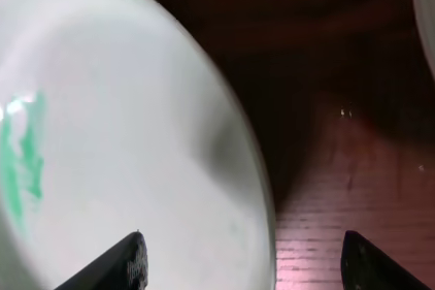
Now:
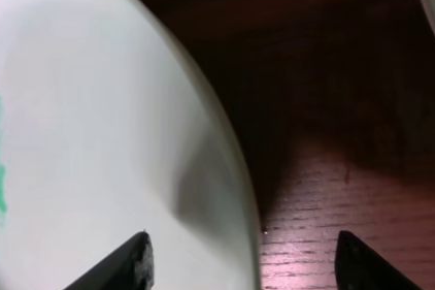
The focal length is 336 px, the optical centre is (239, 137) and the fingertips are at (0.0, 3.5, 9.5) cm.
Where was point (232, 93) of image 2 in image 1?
[253, 106]
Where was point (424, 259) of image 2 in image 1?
[413, 261]
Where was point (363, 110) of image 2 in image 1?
[367, 128]
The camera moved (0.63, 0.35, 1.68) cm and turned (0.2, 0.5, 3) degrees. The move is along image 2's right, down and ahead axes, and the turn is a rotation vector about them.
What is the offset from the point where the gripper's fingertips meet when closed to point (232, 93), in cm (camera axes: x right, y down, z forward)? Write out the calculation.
In image 1: (253, 106)
Lens distortion: small
With the camera's turn undone = (253, 106) rotated by (-0.2, -0.5, -3) degrees = (248, 107)
Disparity in x = 248 - 232 = 16 px
Pixels from centre = 248 - 239 = 9 px
Depth = (focal length * move right - pixels from centre * move ahead) / disparity = (336 * 0.63 - 9 * 1.68) / 16 = (211.68 - 15.12) / 16 = 196.56 / 16 = 12.3 cm
Right of the camera = (x - centre x) * depth / focal length = (232 - 239) * 12.3 / 336 = -0.3 cm
Down from the camera = (y - centre y) * depth / focal length = (93 - 137) * 12.3 / 336 = -1.6 cm
Offset = (right, down, depth) - fingertips = (-0.3, -1.6, 12.3) - (0.0, 3.5, 9.5) = (-0.3, -5.1, 2.8) cm
If I closed now, would that point be between the fingertips? no
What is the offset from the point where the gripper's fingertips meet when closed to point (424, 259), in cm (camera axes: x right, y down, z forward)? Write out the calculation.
In image 1: (413, 261)
Lens distortion: small
With the camera's turn undone = (413, 261) rotated by (-0.2, -0.5, -3) degrees = (416, 253)
Disparity in x = 416 - 424 = -8 px, too small to triangulate
Depth by eye: about 12.1 cm
Right of the camera = (x - centre x) * depth / focal length = (424 - 239) * 12.1 / 336 = 6.7 cm
Down from the camera = (y - centre y) * depth / focal length = (259 - 137) * 12.1 / 336 = 4.4 cm
Offset = (right, down, depth) - fingertips = (6.7, 4.4, 12.1) - (0.0, 3.5, 9.5) = (6.7, 0.9, 2.6) cm
If I closed now, would that point be between the fingertips? no
